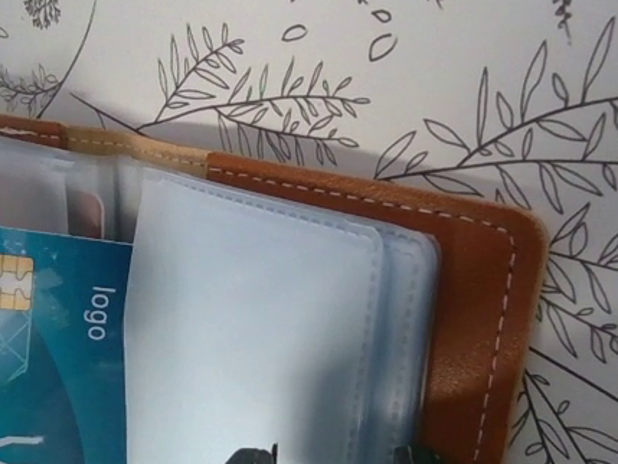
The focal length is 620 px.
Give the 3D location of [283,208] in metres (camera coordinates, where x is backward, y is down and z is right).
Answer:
(-0.096, -0.004, -0.004)

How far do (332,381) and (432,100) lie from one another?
0.044 meters

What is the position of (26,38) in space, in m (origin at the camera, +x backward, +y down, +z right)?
(-0.149, -0.045, -0.066)

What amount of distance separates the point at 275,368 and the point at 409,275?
29 mm

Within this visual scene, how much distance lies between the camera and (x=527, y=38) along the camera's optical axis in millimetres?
78

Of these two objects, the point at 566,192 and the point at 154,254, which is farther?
the point at 154,254

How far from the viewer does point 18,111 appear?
0.157 metres

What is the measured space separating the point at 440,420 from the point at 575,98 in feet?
0.156

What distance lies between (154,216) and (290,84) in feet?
0.113

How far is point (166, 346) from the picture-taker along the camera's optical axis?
0.383 ft

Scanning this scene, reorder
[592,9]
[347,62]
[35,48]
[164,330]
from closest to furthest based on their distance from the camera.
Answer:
[592,9]
[347,62]
[164,330]
[35,48]

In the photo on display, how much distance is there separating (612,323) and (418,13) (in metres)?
0.049

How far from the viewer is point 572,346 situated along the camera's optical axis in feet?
0.261

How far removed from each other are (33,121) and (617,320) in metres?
0.123

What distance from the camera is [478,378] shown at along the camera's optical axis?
0.275 feet

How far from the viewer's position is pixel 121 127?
0.132 meters

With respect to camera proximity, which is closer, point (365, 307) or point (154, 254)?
point (365, 307)

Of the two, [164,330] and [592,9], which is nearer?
[592,9]

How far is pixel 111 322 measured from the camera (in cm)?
12.4

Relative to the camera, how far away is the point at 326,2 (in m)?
0.096

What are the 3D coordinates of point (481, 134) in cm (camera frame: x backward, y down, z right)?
(-8.4, -1.3, 2.4)

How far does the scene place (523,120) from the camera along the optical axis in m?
0.080

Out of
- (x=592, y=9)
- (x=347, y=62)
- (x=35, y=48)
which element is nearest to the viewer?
(x=592, y=9)
